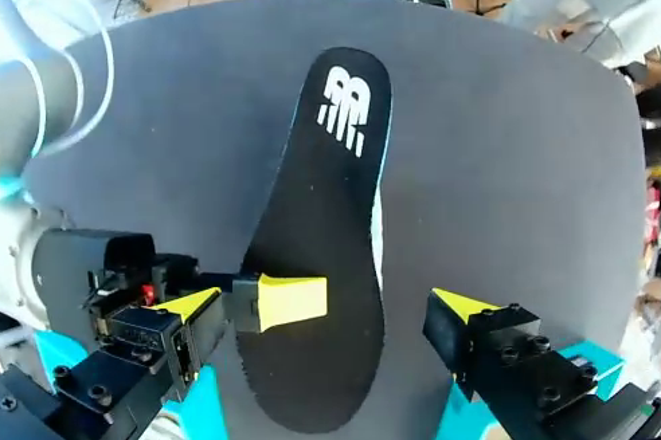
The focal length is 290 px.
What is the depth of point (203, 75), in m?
0.41
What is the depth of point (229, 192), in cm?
39.9
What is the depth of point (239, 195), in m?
0.40
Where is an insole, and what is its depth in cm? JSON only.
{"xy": [349, 321], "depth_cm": 14.8}
